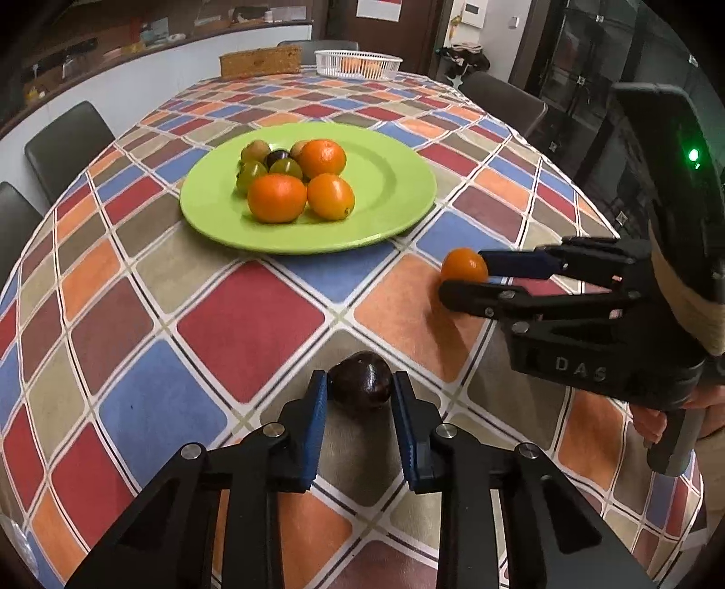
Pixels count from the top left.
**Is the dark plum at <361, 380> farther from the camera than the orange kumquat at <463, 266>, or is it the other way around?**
the orange kumquat

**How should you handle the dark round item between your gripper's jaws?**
Grip it gently, without squeezing hard.

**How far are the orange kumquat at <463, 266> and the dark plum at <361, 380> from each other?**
91 mm

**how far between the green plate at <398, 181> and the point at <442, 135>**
219 mm

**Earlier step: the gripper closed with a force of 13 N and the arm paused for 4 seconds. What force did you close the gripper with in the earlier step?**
I closed the gripper with a force of 13 N.

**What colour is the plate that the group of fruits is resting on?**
Green

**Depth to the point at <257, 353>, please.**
138 mm

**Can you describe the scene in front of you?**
A table with a colourful diamond-patterned tile design holds a green plate of orange, green and dark round fruits. My gripper is around a dark round item, while another black gripper on the right holds a small orange one. Chairs, a woven basket and a white basket are visible further back.

